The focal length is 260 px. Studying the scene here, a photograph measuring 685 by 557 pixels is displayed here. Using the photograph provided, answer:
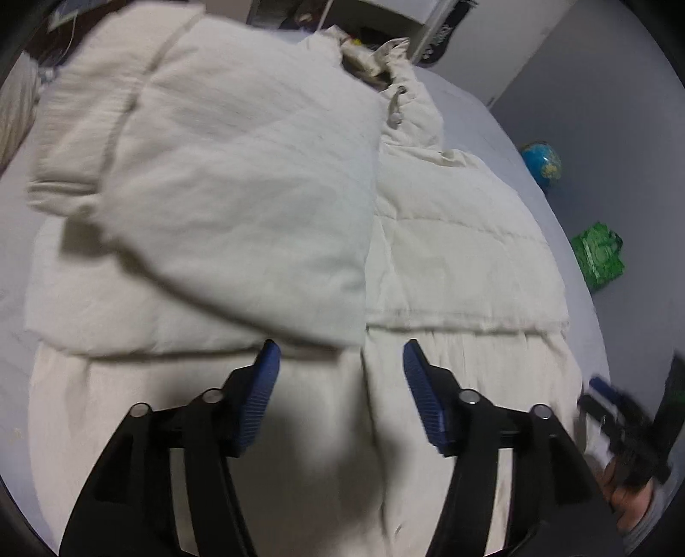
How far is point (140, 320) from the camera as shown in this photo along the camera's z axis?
0.290ft

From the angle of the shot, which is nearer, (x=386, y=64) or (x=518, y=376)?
(x=518, y=376)

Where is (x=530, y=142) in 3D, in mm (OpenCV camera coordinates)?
(1381, -1014, 1356)

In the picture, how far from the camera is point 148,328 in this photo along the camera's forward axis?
9.0cm

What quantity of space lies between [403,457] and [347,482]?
0.039 metres

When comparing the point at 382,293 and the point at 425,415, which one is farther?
the point at 382,293

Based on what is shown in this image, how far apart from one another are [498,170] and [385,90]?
1.083 ft

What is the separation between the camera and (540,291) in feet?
0.749

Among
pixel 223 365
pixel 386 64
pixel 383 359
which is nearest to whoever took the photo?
pixel 223 365

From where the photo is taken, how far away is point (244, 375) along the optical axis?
8.4 centimetres

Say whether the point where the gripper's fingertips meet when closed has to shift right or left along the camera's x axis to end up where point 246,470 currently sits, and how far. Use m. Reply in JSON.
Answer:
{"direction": "left", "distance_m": 0.050}

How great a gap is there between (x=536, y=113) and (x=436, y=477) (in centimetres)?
223.1

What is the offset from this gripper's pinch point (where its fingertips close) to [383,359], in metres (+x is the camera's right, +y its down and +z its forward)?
(0.028, 0.019, 0.039)

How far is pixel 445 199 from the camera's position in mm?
234

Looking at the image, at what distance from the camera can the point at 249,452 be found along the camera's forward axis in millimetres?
111

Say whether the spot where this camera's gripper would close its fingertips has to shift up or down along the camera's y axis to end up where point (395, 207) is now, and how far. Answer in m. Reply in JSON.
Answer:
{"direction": "up", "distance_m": 0.097}

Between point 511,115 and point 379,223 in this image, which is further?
point 511,115

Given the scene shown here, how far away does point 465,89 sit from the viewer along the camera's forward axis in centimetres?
155.0

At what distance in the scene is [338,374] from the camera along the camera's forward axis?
156 millimetres

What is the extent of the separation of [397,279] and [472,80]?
227.2cm

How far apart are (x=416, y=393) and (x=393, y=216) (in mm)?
154

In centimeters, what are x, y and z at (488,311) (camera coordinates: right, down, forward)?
(12.4, 2.7, 19.8)

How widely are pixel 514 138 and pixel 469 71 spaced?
64.6 cm

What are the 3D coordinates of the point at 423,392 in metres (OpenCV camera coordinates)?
(0.030, 0.041, 0.087)

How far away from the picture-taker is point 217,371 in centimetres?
12.7

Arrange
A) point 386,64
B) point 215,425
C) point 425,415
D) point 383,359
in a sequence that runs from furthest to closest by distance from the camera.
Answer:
point 386,64, point 383,359, point 425,415, point 215,425

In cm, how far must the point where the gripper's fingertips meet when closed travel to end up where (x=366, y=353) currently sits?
4.4
